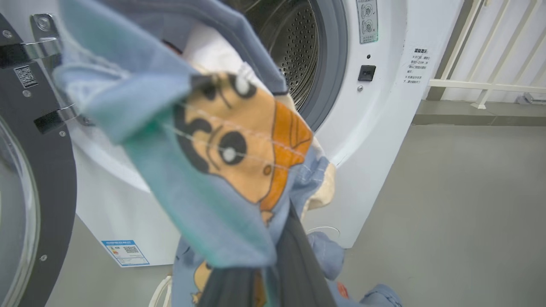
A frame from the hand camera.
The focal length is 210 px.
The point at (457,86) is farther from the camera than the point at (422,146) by 21.3 centimeters.
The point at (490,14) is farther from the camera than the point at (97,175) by 69.6 centimeters.
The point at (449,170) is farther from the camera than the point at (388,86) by 55.8 centimeters.
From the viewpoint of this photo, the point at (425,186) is 76.6 centimeters away.
